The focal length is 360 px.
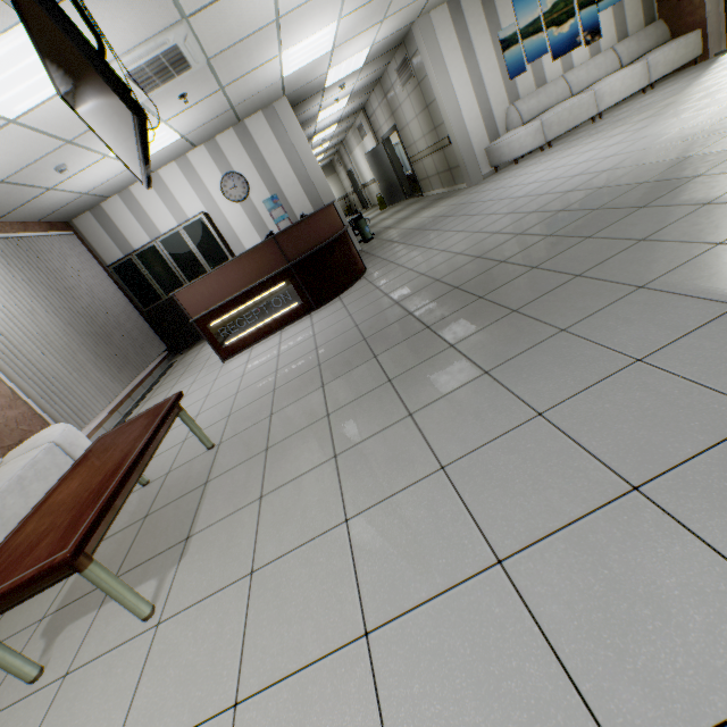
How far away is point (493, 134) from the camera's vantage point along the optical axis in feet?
26.7

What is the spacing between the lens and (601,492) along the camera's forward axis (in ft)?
4.01

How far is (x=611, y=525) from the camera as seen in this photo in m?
1.12

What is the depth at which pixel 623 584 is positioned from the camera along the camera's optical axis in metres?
0.99

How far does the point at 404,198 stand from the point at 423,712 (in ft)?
46.3

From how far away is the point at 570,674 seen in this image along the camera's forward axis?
2.93ft

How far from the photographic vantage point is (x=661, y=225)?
2.56 m

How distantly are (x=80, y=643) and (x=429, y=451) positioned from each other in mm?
2008

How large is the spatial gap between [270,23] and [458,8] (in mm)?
4961

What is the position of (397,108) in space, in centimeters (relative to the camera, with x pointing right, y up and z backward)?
(93, 709, -1011)

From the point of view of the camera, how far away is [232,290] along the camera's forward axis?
5.12 metres

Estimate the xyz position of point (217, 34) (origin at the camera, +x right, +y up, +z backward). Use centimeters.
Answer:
(-165, 371, -410)

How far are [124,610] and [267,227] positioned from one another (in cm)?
752

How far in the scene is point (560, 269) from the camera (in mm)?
2736

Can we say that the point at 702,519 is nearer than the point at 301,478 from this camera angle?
Yes

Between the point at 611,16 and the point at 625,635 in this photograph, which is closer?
the point at 625,635

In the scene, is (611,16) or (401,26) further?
(611,16)

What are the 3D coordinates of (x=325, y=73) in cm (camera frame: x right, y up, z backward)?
(-76, 577, -723)

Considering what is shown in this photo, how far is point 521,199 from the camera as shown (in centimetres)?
513

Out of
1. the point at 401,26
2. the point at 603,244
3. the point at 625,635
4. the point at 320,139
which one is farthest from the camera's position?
the point at 320,139

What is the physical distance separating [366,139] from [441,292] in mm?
13334

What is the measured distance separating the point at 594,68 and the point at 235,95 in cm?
757

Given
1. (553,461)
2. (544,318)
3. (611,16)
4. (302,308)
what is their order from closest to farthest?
(553,461)
(544,318)
(302,308)
(611,16)
